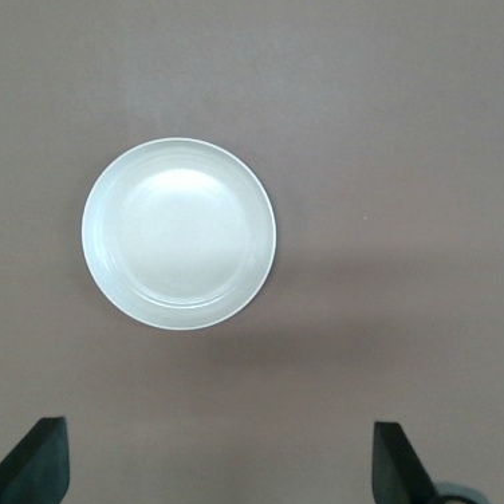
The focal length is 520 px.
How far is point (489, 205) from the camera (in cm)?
54.9
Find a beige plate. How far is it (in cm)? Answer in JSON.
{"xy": [178, 233], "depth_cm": 54.9}
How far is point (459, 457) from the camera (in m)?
0.591
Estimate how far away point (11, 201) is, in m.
0.549
